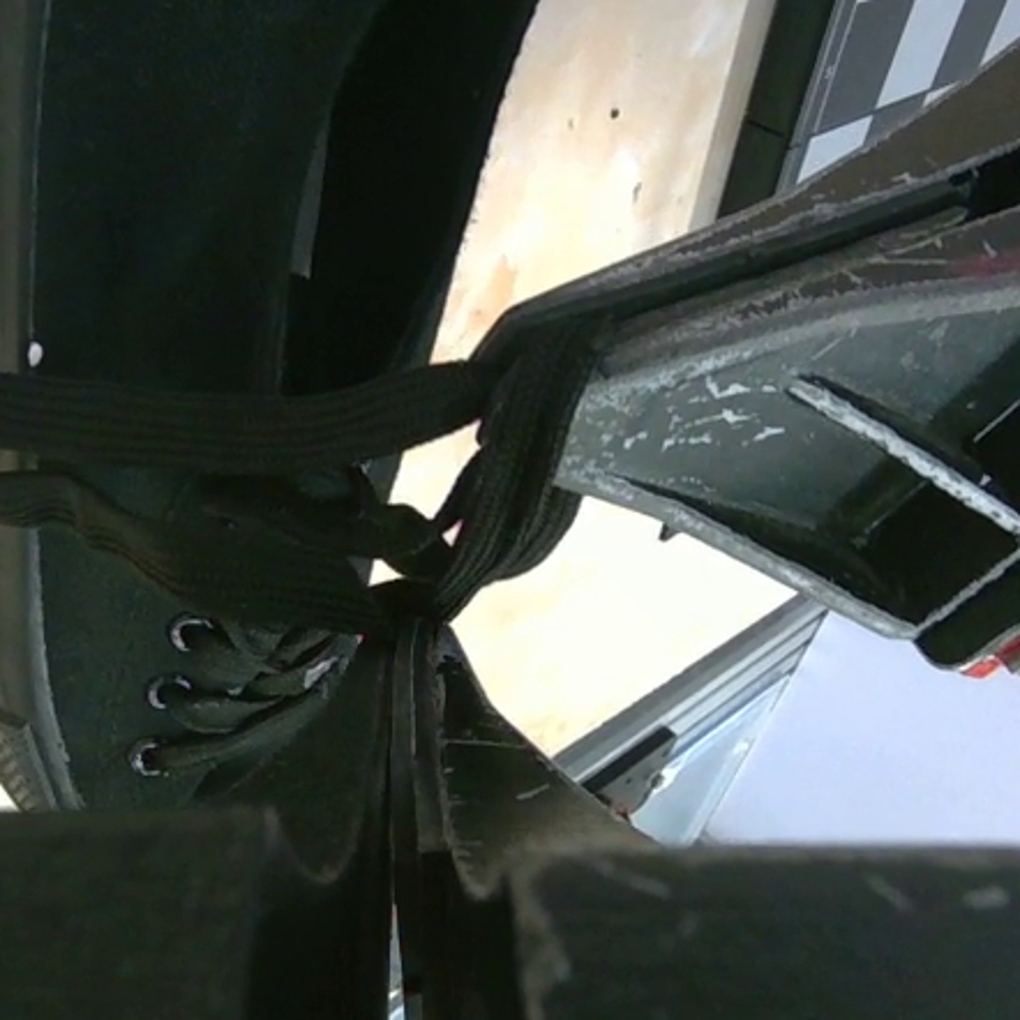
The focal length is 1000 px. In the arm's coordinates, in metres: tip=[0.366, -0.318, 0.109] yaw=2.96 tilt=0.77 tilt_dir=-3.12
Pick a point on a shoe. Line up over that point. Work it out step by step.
Shoe: at (181, 266)
Going straight down, the gripper lands at: (99, 394)
Gap right in the picture: about -0.002 m
Gap up in the picture: about 0.044 m
Picture right, in the arm's axes = (cos(yaw), sin(yaw)) = (cos(2.96), sin(2.96)) = (-0.984, 0.181)
Picture up, in the arm's axes = (-sin(yaw), cos(yaw)) = (-0.181, -0.984)
Move = gap right * picture right + gap up * picture up = -0.002 * (-0.984, 0.181) + 0.044 * (-0.181, -0.984) = (-0.006, -0.044) m
New position = tip + move = (0.366, -0.318) + (-0.006, -0.044) = (0.360, -0.362) m
Distance to move = sqrt((-0.006)^2 + (-0.044)^2) = 0.044 m
Already lined up (within 0.02 m)? 0.044 >= 0.02, so no
